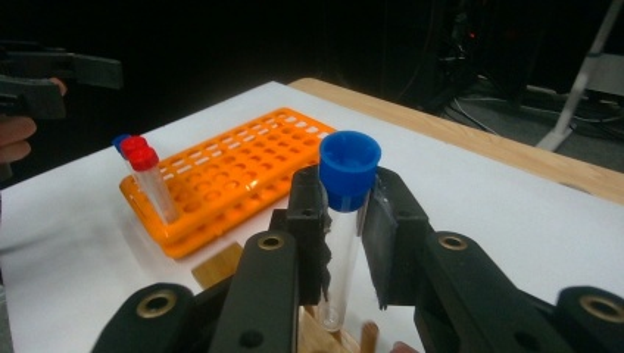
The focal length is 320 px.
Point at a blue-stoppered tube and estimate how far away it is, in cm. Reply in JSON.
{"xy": [349, 149], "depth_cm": 7.6}
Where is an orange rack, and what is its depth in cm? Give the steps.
Position in the image: (228, 175)
Endpoints: (142, 222), (332, 128)
Size in the image = √((332 − 142)² + (222 − 128)²) = 212 px
Physical size ≈ 24.0 cm
Depth = focal length × physical size ÷ size in the image = 320 × 24.0 ÷ 212 = 36.2 cm
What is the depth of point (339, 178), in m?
0.072
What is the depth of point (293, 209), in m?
0.078
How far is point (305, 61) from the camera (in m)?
1.667
